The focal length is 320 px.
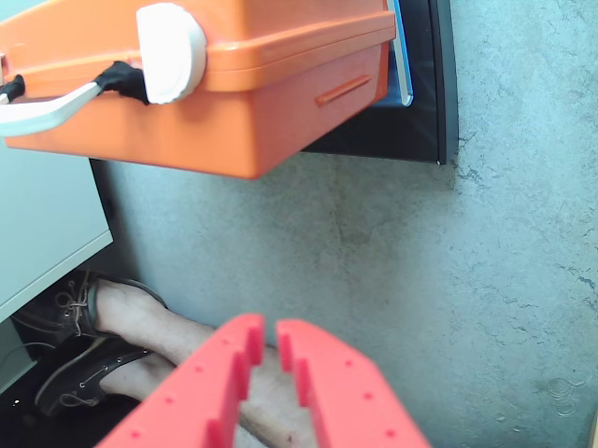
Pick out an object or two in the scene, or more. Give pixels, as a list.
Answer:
- orange box (234, 122)
- white handle (47, 111)

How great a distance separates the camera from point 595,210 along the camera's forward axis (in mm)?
224
